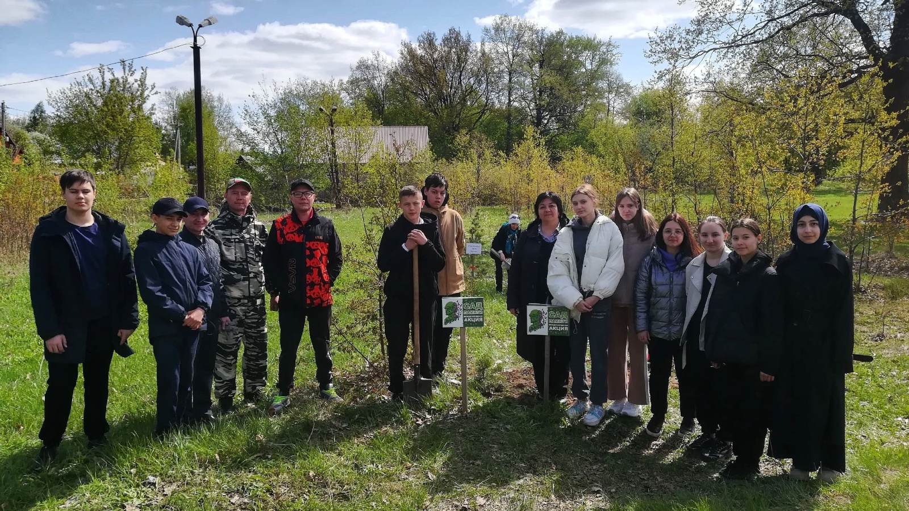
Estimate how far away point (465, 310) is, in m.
4.738
